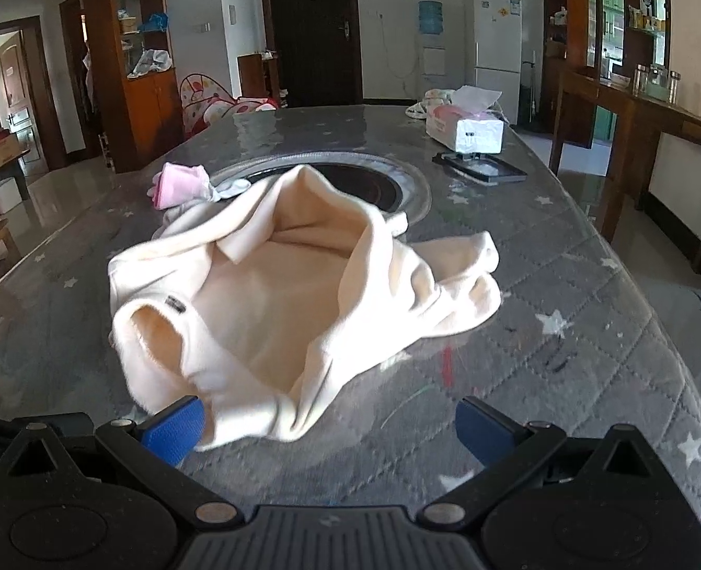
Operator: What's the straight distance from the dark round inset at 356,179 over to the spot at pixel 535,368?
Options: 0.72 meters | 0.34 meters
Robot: 0.34 meters
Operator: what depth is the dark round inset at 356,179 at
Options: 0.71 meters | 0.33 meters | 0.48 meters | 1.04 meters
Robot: 0.48 meters
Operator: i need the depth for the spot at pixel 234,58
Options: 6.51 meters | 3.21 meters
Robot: 3.21 meters
